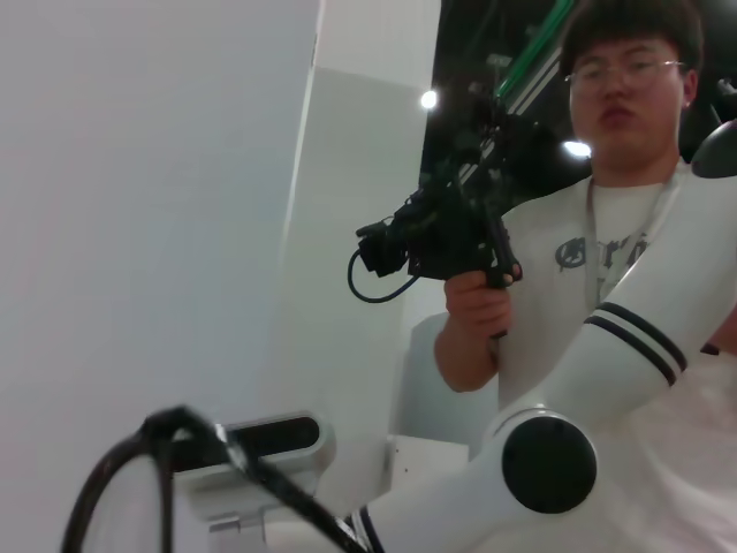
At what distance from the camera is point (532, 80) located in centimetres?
321.0

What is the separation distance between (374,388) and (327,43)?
2.942 ft

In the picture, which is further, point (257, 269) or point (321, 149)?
point (321, 149)

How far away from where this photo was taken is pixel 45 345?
0.749 meters

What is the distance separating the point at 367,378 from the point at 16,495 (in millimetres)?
1030

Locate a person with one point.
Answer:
(599, 229)

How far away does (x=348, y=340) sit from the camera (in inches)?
66.35

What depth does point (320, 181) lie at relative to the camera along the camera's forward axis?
5.756ft

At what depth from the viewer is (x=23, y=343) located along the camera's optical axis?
0.746 m

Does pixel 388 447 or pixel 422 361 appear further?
pixel 422 361

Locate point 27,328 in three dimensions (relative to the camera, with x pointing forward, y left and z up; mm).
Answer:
(750, 354, -51)

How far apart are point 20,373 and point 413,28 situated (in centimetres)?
144.2

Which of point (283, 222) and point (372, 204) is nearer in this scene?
point (283, 222)

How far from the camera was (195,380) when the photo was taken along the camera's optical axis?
766 mm

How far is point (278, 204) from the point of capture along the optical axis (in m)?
0.818

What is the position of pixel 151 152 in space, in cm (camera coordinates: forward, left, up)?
(80.8, 24.0, 14.7)

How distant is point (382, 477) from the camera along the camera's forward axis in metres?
1.640

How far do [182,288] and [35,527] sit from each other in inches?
11.02
